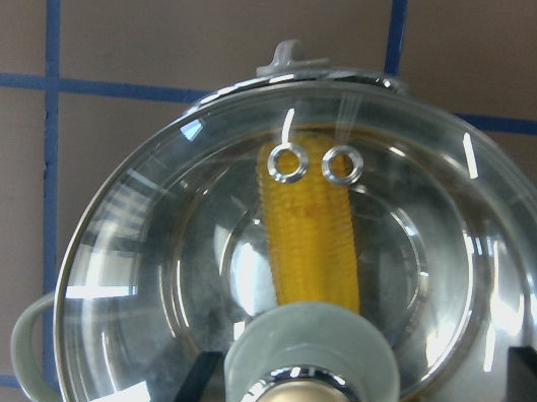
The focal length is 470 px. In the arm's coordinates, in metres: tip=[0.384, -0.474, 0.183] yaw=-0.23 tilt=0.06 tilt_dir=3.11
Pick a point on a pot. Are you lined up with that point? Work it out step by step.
Pot: pixel (319, 228)
Where the gripper would land: (362, 334)
Gap right in the picture ≈ -0.022 m
Gap up in the picture ≈ 0.028 m
Picture right, in the arm's axes = (cos(yaw), sin(yaw)) = (cos(-0.23), sin(-0.23)) = (0.974, -0.228)
Picture up, in the arm's axes = (-sin(yaw), cos(yaw)) = (0.228, 0.974)
Move = gap right × picture right + gap up × picture up = -0.022 × (0.974, -0.228) + 0.028 × (0.228, 0.974) = (-0.015, 0.032) m
Target = tip + move = (0.384, -0.474) + (-0.015, 0.032) = (0.369, -0.442) m
Distance to move = √((-0.015)² + 0.032²) = 0.035 m
Lined up (within 0.02 m)? 0.035 ≥ 0.02, so no
